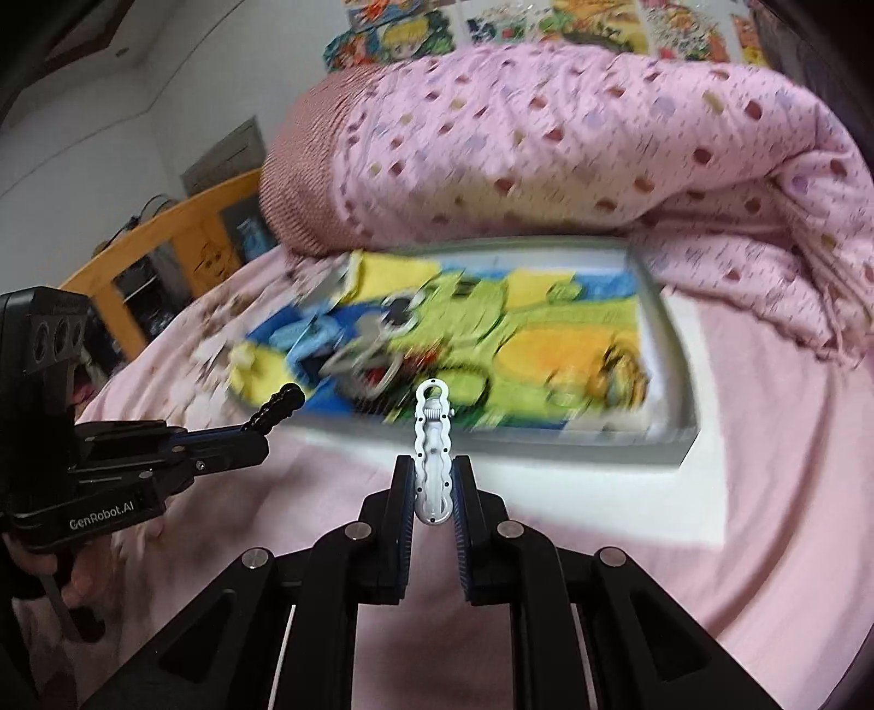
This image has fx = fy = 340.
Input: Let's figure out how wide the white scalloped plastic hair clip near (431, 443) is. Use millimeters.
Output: I'd put it at 13 millimeters.
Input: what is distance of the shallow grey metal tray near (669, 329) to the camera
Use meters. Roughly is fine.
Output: The camera is 0.19 meters from the shallow grey metal tray near (669, 329).
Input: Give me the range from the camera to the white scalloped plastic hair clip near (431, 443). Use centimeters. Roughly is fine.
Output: Somewhere near 12 centimeters.
